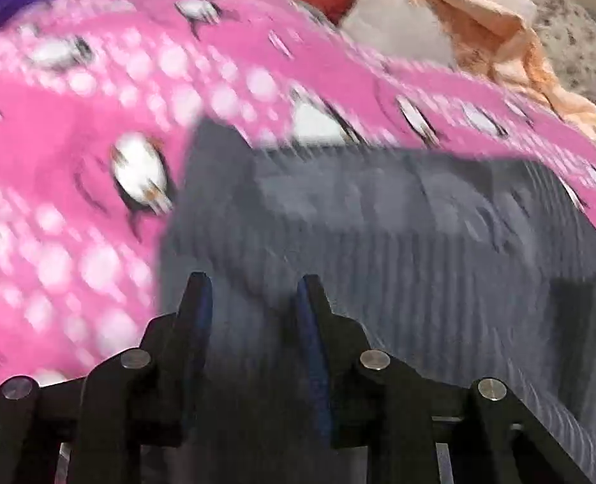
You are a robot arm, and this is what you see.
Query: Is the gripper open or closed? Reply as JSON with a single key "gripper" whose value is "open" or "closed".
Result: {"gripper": "open"}
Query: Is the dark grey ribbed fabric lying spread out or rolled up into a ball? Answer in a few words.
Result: Mostly spread out
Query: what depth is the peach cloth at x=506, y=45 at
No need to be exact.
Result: It's 22 inches away.
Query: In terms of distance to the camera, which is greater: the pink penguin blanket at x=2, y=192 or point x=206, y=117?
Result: It's point x=206, y=117.
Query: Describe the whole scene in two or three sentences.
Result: Two black gripper fingers reach in from the bottom of the view over a piece of dark grey ribbed fabric. The fabric lies on a bright pink cloth printed with penguins and pale spots. Along the top edge there is some peach-coloured cloth and other partly visible items.
